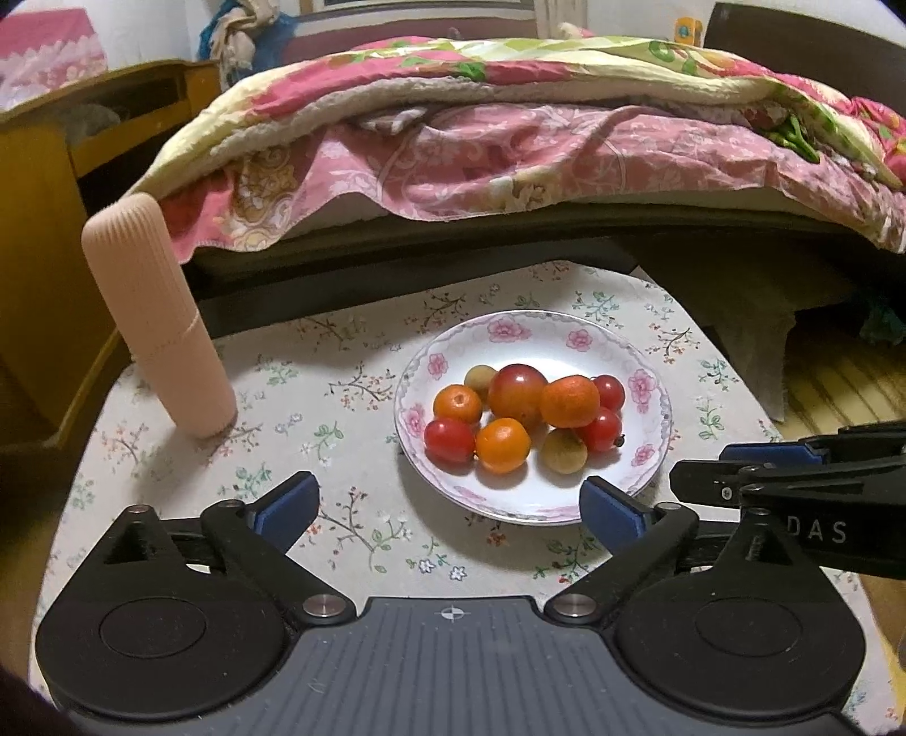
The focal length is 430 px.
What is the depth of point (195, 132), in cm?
32.5
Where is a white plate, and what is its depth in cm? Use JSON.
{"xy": [558, 343], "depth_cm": 33.0}
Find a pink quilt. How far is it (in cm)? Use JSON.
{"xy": [429, 162], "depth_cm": 32.8}
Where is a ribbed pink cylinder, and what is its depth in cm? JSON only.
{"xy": [127, 249], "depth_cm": 18.6}
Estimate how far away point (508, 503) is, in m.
0.244
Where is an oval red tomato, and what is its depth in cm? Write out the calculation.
Location: (448, 438)
Opposite edges: (423, 436), (474, 444)
Size in the image = √((474 - 423)² + (444 - 436)²) = 52 px
Physical size ≈ 3.1 cm
Distance = focal length · physical size / size in the image = 430 · 3.1 / 52 = 25.6 cm
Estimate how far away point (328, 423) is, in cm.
30.9
